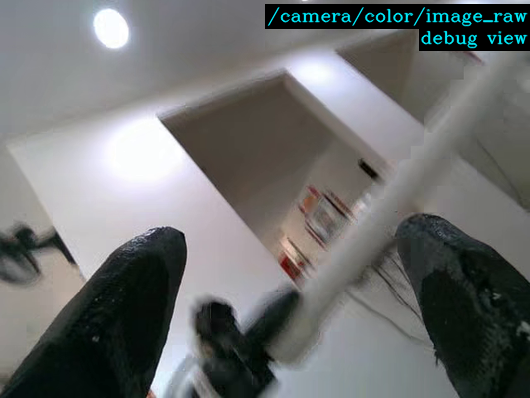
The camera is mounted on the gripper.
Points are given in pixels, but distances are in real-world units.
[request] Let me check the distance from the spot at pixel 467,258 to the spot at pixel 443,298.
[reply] 12 mm
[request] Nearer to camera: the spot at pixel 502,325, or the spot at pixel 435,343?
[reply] the spot at pixel 502,325
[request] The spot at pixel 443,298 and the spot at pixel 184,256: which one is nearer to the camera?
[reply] the spot at pixel 443,298
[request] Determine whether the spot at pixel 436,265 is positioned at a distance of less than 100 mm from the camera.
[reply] yes
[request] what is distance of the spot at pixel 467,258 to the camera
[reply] 69 mm
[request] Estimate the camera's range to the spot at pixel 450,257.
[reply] 72 mm
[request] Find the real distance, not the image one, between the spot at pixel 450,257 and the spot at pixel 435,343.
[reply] 26 mm
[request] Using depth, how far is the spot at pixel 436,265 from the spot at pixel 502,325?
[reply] 19 mm
